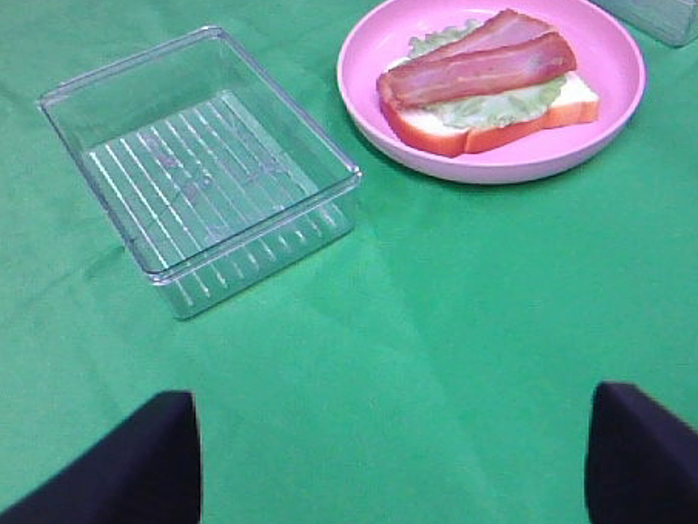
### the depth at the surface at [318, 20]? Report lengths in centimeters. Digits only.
62.0

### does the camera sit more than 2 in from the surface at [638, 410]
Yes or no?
yes

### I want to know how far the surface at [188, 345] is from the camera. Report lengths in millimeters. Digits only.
430

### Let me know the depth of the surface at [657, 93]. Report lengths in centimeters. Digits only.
53.2

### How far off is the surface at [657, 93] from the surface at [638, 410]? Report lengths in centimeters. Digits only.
48.5

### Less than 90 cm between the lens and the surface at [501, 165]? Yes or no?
yes

